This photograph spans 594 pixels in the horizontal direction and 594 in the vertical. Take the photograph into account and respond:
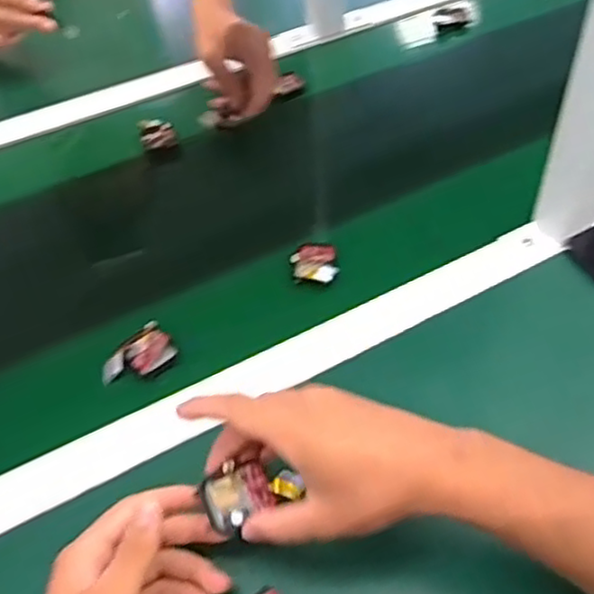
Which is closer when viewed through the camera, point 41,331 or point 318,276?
point 318,276

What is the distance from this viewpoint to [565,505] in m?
0.351

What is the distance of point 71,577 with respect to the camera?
37.6 centimetres

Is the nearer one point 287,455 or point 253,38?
point 287,455

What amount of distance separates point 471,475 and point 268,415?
113 millimetres

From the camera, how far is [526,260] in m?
0.580

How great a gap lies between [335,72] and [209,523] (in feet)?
2.227

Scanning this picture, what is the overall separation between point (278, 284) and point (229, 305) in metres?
0.046

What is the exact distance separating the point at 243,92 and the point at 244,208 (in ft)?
0.614

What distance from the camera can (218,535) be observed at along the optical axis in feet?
1.346

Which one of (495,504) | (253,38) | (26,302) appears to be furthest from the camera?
(26,302)

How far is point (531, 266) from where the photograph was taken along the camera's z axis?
57.6 cm

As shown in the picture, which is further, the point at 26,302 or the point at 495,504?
the point at 26,302

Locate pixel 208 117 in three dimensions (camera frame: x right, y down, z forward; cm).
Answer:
(-9.5, -19.3, 71.5)

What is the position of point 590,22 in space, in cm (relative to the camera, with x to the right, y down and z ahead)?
(20.9, -19.5, 45.9)

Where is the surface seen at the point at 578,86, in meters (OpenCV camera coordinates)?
(0.215, -0.161, 0.495)

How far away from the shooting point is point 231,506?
0.414 m

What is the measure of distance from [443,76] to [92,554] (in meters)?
0.685

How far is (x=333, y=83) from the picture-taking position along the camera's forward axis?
91.6cm

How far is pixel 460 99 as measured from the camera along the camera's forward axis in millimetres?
828

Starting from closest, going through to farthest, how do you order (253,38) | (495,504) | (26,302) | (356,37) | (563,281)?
(495,504) → (563,281) → (253,38) → (26,302) → (356,37)

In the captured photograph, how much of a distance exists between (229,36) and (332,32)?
0.618 ft

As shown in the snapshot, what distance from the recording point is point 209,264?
866 millimetres
